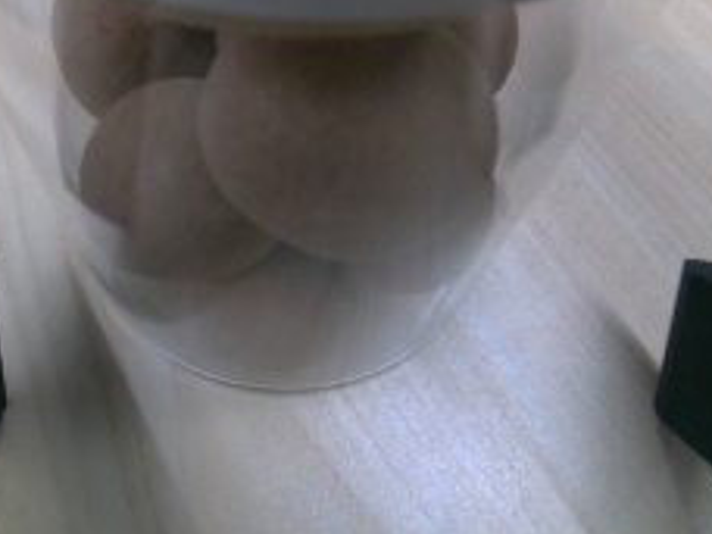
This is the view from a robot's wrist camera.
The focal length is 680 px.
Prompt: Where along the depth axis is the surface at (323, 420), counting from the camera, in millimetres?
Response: 124 mm, roughly.

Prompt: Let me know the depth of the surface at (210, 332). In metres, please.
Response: Depth: 0.11 m.

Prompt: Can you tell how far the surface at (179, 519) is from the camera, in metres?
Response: I'd say 0.11 m.

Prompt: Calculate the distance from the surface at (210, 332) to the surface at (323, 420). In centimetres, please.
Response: Estimated: 3 cm.

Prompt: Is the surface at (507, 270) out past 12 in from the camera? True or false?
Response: False.

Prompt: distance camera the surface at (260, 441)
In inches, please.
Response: The camera is 5 in from the surface at (260, 441).

